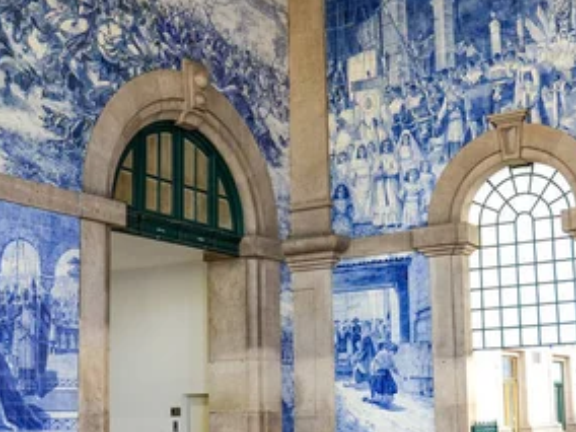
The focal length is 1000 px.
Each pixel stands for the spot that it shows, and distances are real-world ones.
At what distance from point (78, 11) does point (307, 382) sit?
588 cm

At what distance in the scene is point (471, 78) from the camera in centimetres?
1380

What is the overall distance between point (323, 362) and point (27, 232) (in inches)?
199

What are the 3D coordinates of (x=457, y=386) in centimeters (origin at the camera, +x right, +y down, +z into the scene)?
(224, 226, 1308)

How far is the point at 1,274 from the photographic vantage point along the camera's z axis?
10324 mm

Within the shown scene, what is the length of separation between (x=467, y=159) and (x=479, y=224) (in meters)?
1.09

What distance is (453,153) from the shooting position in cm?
1379

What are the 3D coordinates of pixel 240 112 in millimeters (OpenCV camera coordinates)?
(-654, -1434, 14139)

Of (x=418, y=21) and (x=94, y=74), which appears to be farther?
(x=418, y=21)

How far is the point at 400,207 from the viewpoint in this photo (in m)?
14.1

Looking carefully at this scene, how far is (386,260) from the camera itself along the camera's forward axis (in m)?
14.0

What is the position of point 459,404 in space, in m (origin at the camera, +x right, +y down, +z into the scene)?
(2.27, 2.49, 13.05)

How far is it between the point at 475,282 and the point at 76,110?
20.5 ft

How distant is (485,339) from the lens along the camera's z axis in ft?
46.4

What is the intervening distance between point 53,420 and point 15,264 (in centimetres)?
167

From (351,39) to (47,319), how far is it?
6585 millimetres

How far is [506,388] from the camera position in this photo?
23551 millimetres

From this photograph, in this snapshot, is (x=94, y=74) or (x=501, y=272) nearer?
(x=94, y=74)

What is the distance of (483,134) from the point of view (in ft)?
44.4

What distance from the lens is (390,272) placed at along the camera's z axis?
1396cm
